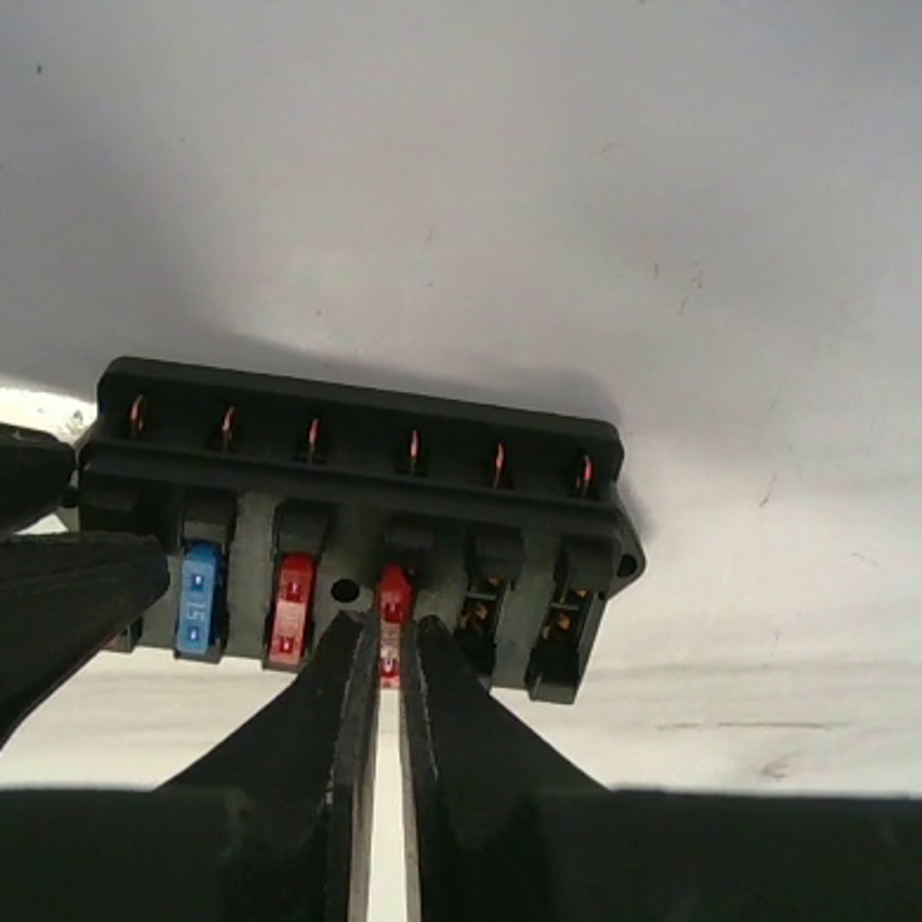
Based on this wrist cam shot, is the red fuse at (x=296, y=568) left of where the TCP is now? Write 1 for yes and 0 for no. 1
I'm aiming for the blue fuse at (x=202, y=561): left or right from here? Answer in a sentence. The blue fuse at (x=202, y=561) lies to the gripper's left.
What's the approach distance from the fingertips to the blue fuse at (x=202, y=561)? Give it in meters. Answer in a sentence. For the fingertips to be even with the blue fuse at (x=202, y=561), the arm must advance 0.009 meters.
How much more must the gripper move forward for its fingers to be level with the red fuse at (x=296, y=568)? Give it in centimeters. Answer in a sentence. The forward offset of the red fuse at (x=296, y=568) from the gripper's fingertips along the gripper's pointing direction is 0.8 centimeters.
